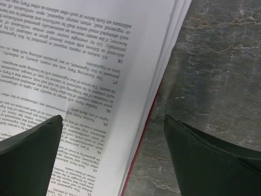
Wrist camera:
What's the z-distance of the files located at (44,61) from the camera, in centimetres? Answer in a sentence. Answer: The range from the camera to the files located at (44,61) is 14.8 cm.
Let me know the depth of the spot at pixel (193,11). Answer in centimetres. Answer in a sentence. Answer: The camera sees the spot at pixel (193,11) at a depth of 13.5 cm.
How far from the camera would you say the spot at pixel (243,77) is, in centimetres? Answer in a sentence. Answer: The estimated depth of the spot at pixel (243,77) from the camera is 14.5 cm.
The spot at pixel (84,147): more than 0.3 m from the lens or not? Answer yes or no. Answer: No.
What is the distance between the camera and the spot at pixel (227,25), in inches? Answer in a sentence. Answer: From the lens, the spot at pixel (227,25) is about 5.4 in away.
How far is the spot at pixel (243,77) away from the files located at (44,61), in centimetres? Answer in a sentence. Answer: The real-world distance between the spot at pixel (243,77) and the files located at (44,61) is approximately 16.4 cm.
